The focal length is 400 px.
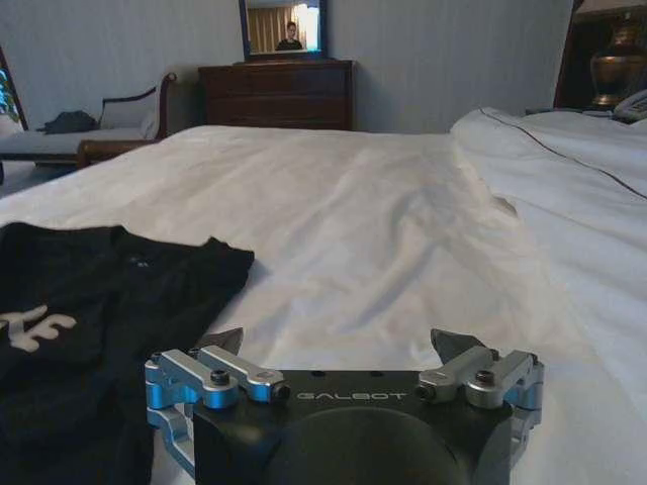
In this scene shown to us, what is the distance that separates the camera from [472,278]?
19.09 inches

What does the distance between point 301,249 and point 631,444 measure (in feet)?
1.32

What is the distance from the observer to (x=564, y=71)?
2900 millimetres

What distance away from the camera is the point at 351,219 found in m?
0.63

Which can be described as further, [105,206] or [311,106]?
[311,106]

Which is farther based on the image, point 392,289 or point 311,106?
point 311,106

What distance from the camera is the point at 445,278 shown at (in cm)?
48.1

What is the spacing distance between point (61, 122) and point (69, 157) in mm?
531

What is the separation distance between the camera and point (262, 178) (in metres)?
0.89

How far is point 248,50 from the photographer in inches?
128.98

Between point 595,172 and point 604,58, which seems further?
point 604,58

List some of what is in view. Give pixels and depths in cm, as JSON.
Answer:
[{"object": "shirt", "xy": [92, 294], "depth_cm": 44.7}]

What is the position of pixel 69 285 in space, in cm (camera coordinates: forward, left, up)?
(47.1, 29.9, -4.9)

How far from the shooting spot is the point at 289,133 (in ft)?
4.66

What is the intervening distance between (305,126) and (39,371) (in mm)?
2849

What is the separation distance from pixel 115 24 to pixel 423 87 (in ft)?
8.83

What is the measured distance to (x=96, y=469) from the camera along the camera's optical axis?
263 millimetres

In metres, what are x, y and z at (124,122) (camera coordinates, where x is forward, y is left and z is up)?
(3.631, 1.786, 1.127)
